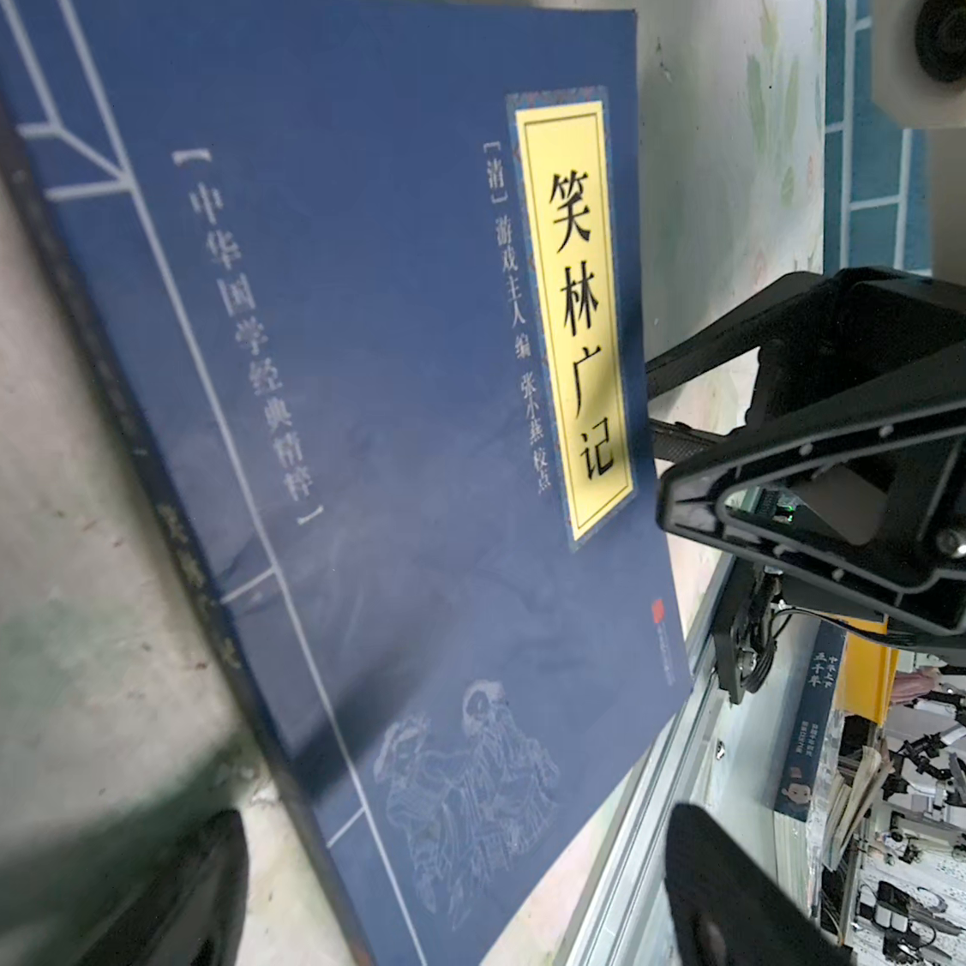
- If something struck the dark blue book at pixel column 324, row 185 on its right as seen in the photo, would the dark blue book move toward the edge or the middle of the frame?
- The edge
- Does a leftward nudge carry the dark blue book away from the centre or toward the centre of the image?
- Away from the centre
